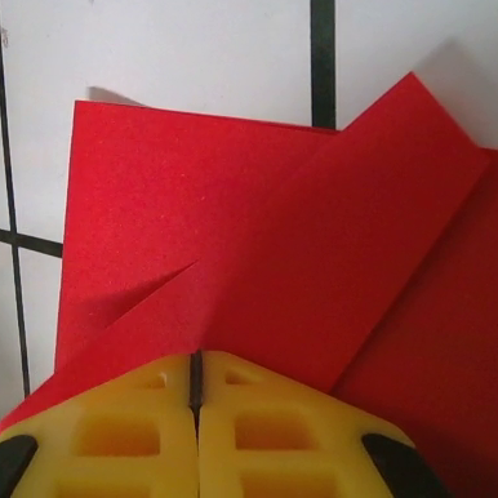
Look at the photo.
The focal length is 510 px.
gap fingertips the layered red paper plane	1.8 in
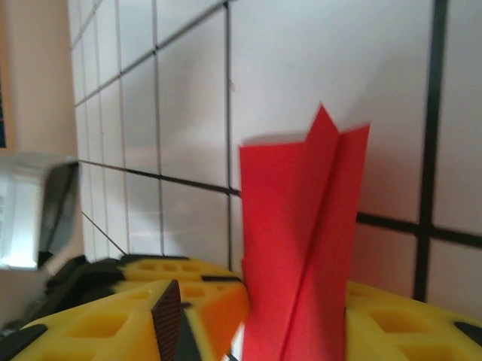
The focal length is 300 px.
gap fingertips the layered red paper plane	1.7 in
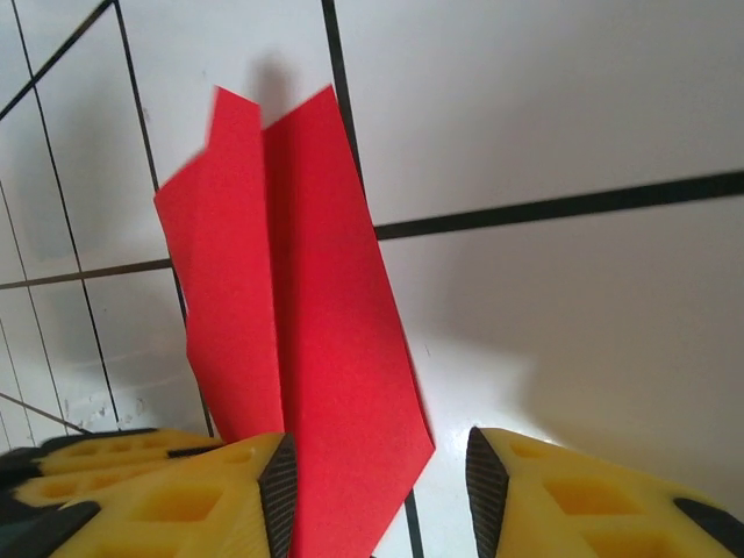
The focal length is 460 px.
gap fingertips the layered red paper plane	2.1 in
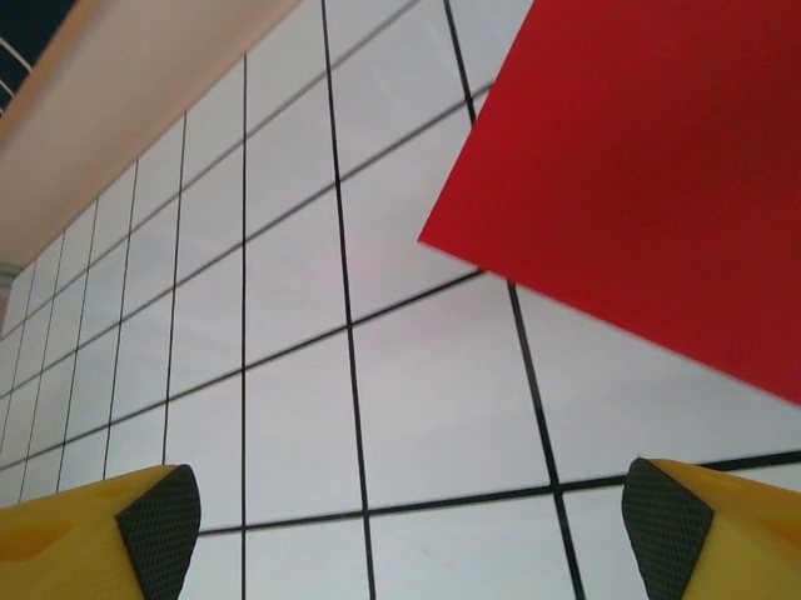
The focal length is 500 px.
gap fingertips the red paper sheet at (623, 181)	6.6 in
